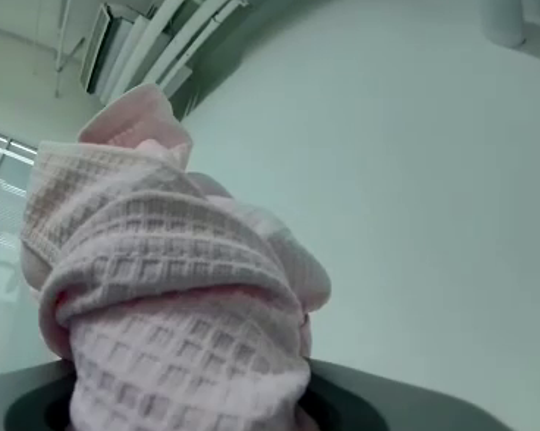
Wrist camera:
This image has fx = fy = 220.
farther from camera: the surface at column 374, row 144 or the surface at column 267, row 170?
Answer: the surface at column 267, row 170
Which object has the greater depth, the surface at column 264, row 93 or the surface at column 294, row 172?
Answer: the surface at column 264, row 93
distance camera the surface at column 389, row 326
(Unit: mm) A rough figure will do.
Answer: about 383 millimetres
